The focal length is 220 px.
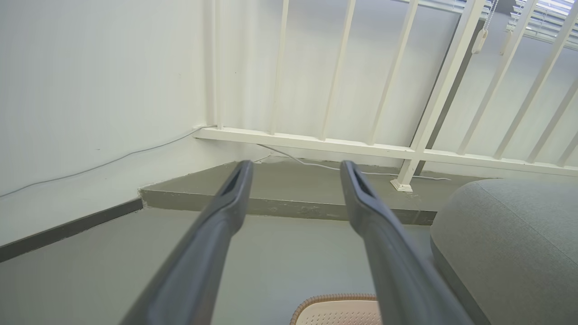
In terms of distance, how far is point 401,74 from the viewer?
3.154ft

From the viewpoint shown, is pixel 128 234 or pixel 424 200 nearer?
pixel 128 234

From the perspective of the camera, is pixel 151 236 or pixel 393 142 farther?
pixel 393 142

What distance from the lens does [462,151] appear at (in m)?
0.874

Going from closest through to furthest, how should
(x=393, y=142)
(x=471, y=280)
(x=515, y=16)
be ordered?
1. (x=471, y=280)
2. (x=515, y=16)
3. (x=393, y=142)

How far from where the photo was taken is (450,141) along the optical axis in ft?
3.468

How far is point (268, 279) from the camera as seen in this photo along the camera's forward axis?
1.925 feet

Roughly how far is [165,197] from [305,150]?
620mm

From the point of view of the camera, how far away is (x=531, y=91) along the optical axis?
78.7 centimetres

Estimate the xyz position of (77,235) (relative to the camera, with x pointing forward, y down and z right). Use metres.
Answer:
(0.614, 0.236, -0.616)

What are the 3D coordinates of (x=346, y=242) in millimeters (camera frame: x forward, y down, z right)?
(733, 291, 194)

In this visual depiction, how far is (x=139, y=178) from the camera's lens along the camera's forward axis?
2.296 ft

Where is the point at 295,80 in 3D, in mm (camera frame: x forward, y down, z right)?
(961, -328, 31)

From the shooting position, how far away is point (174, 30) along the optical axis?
23.63 inches

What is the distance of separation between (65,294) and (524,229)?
3.342ft

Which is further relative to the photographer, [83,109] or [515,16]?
[515,16]

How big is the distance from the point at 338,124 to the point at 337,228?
1.645ft

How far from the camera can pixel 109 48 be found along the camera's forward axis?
511 millimetres

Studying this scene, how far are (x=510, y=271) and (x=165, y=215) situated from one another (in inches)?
36.22

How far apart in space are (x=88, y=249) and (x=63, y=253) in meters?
0.060

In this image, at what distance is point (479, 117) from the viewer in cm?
81.4

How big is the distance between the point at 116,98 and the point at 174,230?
0.416m

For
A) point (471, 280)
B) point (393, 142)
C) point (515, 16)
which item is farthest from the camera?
point (393, 142)
